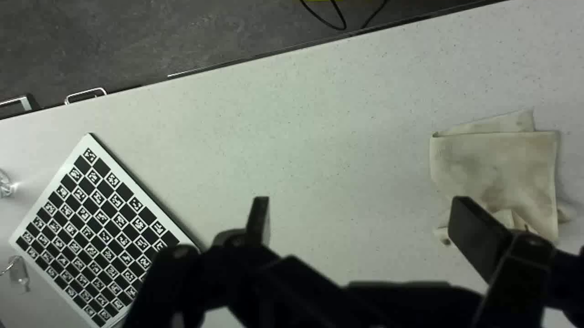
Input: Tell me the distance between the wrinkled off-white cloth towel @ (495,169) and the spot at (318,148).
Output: 248 mm
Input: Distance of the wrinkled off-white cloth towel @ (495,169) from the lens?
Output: 462 mm
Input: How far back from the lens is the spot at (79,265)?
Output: 716 mm
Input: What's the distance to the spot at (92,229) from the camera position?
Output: 669 mm
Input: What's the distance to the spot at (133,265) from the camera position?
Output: 676 mm
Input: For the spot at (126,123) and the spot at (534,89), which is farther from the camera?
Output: the spot at (126,123)
